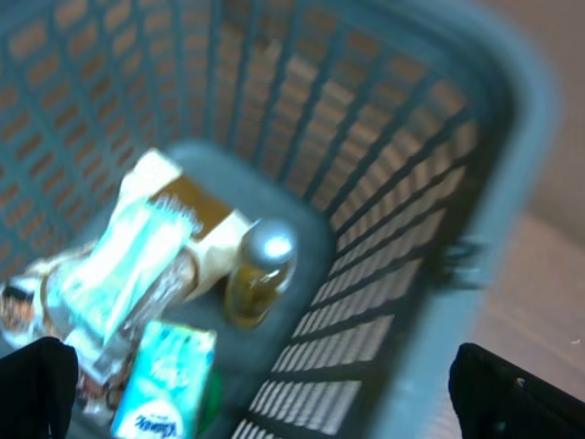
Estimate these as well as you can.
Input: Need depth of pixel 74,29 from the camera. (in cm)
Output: about 25.7 centimetres
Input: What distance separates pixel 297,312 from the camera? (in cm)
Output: about 40.1 centimetres
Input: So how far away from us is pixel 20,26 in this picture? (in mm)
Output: about 223 millimetres
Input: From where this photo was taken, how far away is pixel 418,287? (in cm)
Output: about 19.3 centimetres
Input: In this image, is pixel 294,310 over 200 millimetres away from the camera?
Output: yep
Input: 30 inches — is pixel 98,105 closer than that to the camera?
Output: yep
